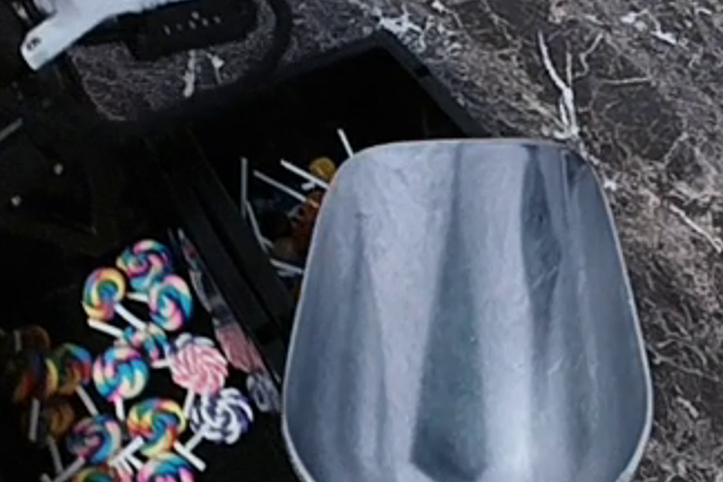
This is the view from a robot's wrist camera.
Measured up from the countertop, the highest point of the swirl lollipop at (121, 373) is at one inch.
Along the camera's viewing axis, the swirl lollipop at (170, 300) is thirteen inches out.
